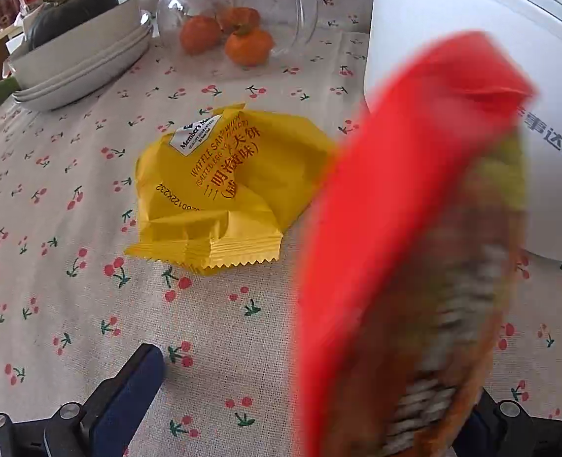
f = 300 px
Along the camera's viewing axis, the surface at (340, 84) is 8.1 in out.
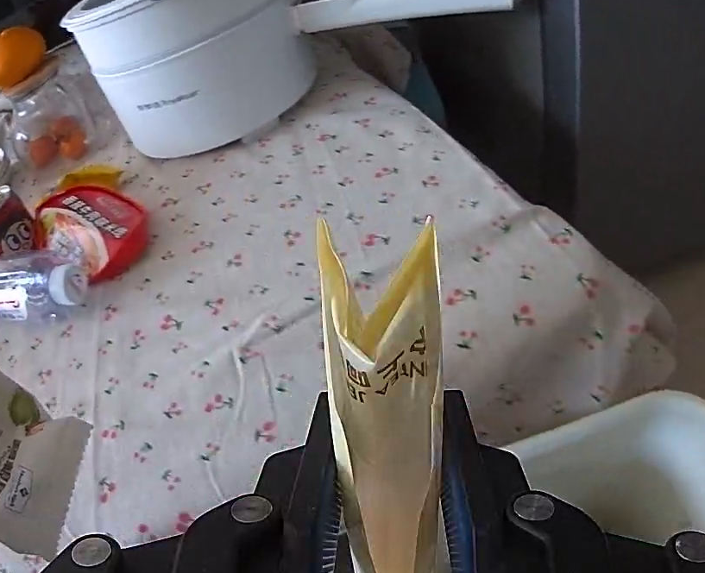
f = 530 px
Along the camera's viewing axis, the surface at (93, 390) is 13.2 in out.
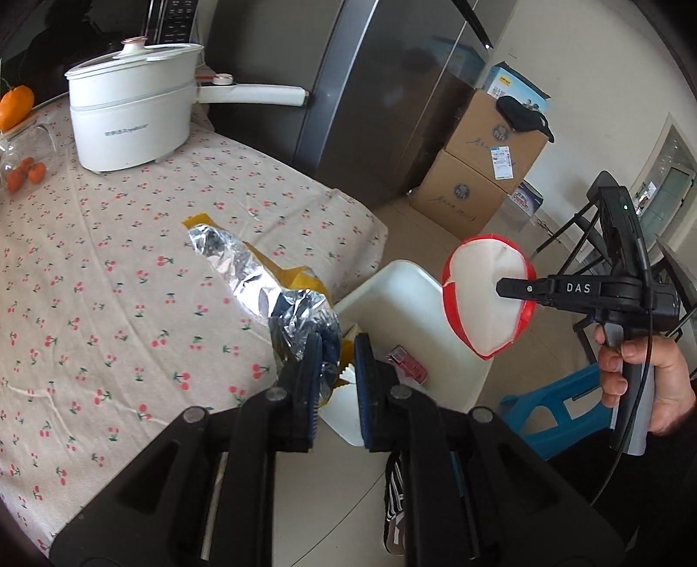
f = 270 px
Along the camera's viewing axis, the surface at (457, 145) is 34.1 in out.
